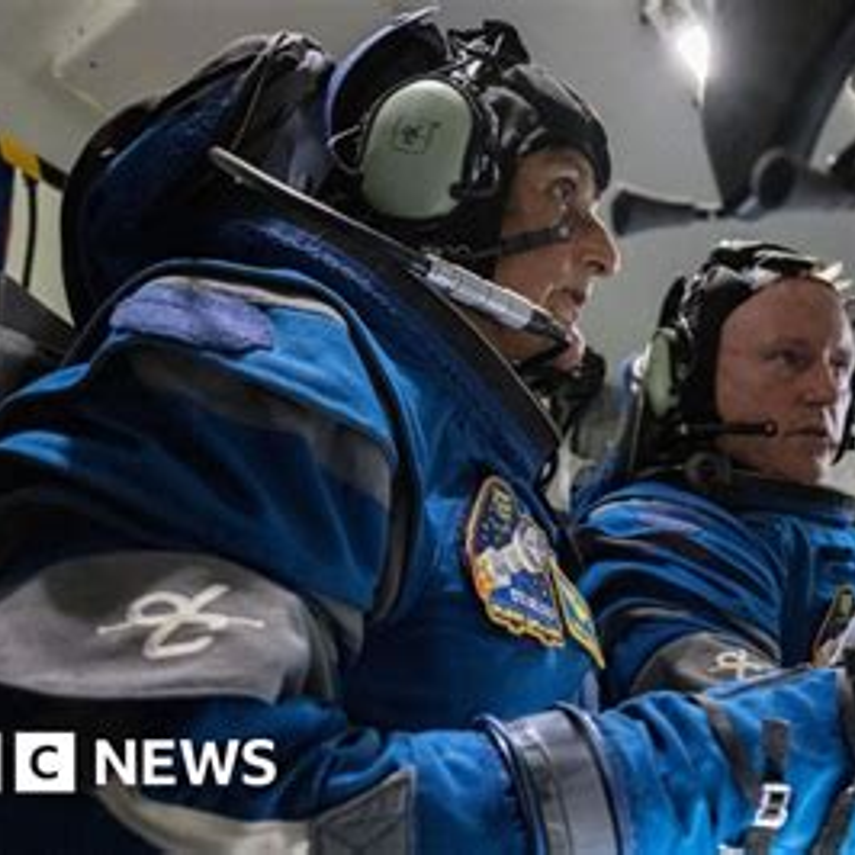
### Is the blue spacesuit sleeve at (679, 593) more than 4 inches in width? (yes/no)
yes

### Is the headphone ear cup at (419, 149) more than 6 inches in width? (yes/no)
no

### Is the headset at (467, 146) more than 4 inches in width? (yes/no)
yes

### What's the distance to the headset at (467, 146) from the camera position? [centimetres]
111.6 centimetres

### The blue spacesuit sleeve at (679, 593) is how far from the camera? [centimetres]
135.0 centimetres

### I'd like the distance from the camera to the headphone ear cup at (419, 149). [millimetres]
1102 millimetres

